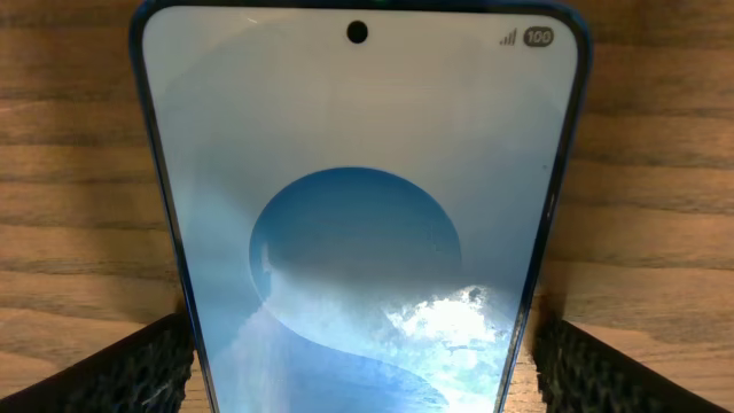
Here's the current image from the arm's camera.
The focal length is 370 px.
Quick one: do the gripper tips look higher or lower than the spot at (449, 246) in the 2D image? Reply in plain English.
In the 2D image, the gripper tips appear lower than the spot at (449, 246).
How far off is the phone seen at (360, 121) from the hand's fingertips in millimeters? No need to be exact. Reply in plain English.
Estimated at 57mm.
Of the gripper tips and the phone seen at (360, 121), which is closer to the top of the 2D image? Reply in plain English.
The phone seen at (360, 121) is closer to the top edge than the gripper tips.
